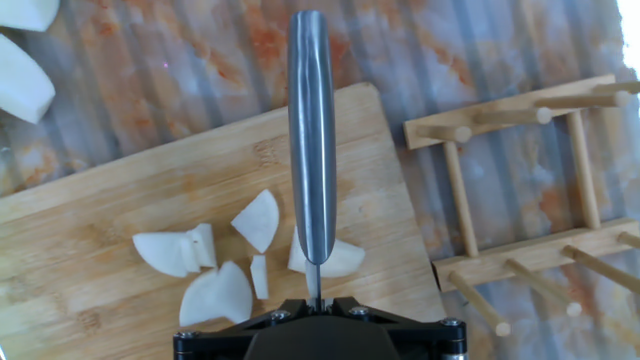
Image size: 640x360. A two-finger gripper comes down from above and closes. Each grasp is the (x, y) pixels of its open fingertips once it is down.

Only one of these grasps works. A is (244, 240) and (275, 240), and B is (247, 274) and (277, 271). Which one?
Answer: B

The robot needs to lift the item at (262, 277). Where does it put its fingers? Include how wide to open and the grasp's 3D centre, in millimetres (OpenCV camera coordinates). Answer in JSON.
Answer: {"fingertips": [[242, 277], [283, 271]], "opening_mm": 30, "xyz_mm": [-45, 65, 334]}

